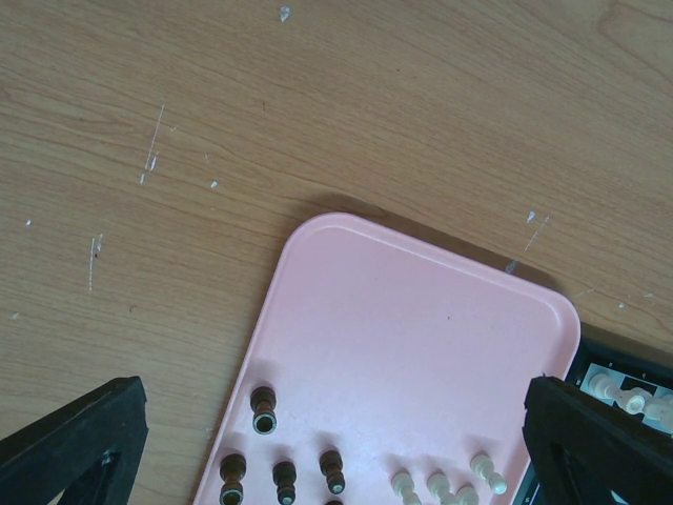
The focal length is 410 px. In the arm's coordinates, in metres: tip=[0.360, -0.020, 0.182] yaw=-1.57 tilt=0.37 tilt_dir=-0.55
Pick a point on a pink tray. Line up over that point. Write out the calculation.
Pink tray: at (401, 349)
Going straight down, the gripper lands at: (282, 278)
Gap right in the image ≈ 0.079 m
Gap up in the image ≈ -0.052 m
Image right, in the arm's axes = (cos(yaw), sin(yaw)) = (cos(-1.57), sin(-1.57)) = (0.001, -1.000)
Image up, in the arm's axes = (-sin(yaw), cos(yaw)) = (1.000, 0.001)
Move = gap right × image right + gap up × image up = 0.079 × (0.001, -1.000) + (-0.052) × (1.000, 0.001) = (-0.052, -0.079) m
Target = tip + move = (0.360, -0.020) + (-0.052, -0.079) = (0.308, -0.099) m
Distance to move = √((-0.052)² + (-0.079)²) = 0.095 m
Lined up before the move (within 0.02 m)? 0.095 ≥ 0.02, so no
